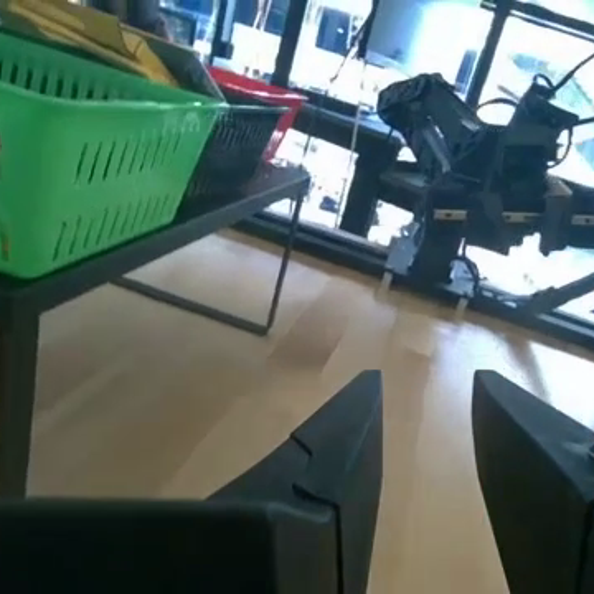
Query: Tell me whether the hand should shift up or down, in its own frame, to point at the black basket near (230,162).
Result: up
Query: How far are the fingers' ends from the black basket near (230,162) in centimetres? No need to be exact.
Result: 23
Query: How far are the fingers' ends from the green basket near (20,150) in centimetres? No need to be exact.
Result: 12
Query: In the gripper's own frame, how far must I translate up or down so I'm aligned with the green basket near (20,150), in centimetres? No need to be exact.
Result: 5 up
